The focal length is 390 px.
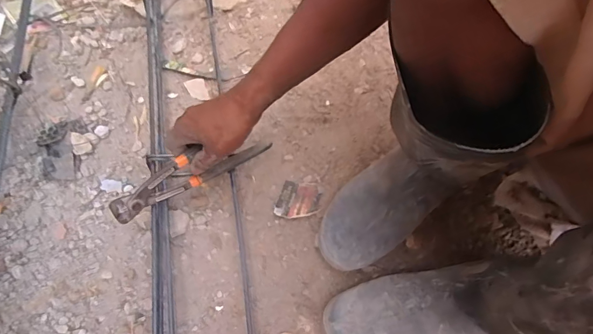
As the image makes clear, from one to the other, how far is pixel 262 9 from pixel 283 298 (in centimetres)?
55.0

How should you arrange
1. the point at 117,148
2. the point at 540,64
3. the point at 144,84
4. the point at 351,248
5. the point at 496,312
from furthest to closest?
the point at 144,84 → the point at 117,148 → the point at 351,248 → the point at 496,312 → the point at 540,64

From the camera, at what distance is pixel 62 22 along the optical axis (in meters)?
0.732

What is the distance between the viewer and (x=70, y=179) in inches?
22.55

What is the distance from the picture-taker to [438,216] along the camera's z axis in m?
0.557

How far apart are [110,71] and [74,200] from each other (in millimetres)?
244

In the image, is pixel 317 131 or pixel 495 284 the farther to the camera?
pixel 317 131

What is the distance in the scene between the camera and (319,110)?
26.07 inches

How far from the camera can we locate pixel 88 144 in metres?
0.590

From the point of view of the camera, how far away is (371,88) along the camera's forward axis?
0.678 m

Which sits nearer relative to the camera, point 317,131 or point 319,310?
point 319,310

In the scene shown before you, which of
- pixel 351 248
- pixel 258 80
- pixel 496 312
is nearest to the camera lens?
pixel 496 312

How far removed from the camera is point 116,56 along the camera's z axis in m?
0.711

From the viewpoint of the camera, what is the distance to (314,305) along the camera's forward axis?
1.648ft

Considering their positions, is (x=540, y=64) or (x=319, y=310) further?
(x=319, y=310)

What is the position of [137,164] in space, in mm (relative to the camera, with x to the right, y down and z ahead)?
(-239, -2, 597)

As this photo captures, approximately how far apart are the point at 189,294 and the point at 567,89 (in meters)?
0.460

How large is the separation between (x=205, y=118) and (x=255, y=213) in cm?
17.3

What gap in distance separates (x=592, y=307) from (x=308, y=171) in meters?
0.420

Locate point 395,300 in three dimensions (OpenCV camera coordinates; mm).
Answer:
(120, 162, 451)

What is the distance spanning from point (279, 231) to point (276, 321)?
124mm

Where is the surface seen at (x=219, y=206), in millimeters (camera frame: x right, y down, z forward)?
(-111, 59, 566)

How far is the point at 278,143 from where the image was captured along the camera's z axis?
0.623m
